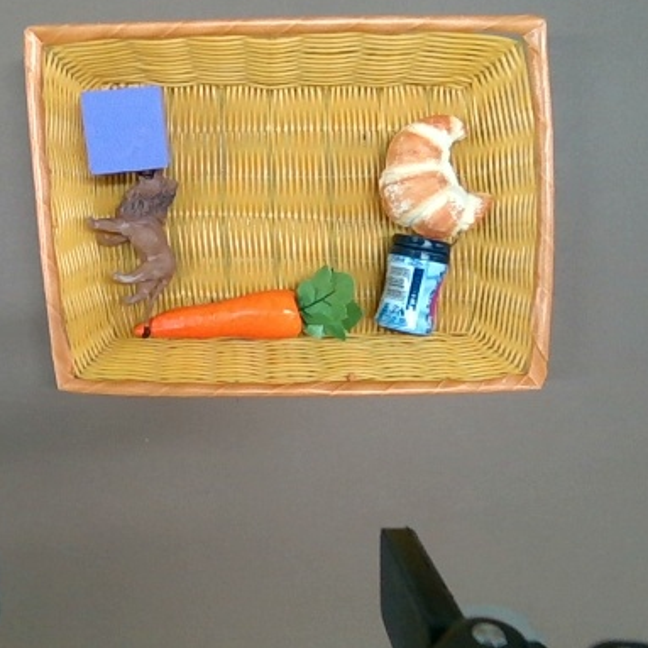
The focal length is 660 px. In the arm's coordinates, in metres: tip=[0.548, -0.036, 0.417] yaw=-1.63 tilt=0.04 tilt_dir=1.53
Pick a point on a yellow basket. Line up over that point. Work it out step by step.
Yellow basket: at (290, 384)
Spot straight below the gripper: (236, 319)
Gap right in the picture ≈ 0.043 m
Gap up in the picture ≈ -0.050 m
Picture right, in the arm's axes = (cos(yaw), sin(yaw)) = (cos(-1.63), sin(-1.63)) = (-0.059, -0.998)
Picture up, in the arm's axes = (-sin(yaw), cos(yaw)) = (0.998, -0.059)
Move = gap right · picture right + gap up · picture up = 0.043 · (-0.059, -0.998) + (-0.050) · (0.998, -0.059) = (-0.052, -0.040) m
New position = tip + move = (0.548, -0.036) + (-0.052, -0.040) = (0.496, -0.076) m
Length of the move = √((-0.052)² + (-0.040)²) = 0.066 m
Lined up already (within 0.02 m)? 0.066 ≥ 0.02, so no
